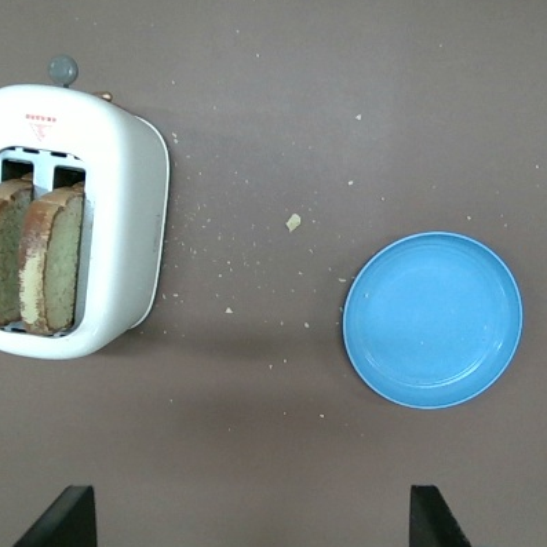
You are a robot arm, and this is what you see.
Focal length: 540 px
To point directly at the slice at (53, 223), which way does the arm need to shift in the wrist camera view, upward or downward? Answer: Up from the camera's view.
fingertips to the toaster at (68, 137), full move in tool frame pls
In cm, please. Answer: To get to the toaster at (68, 137): 16.2 cm left, 16.3 cm up and 26.5 cm forward.
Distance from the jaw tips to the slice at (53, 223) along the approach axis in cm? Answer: 21.3 cm.
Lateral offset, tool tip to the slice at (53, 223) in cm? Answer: 15.3 cm left.
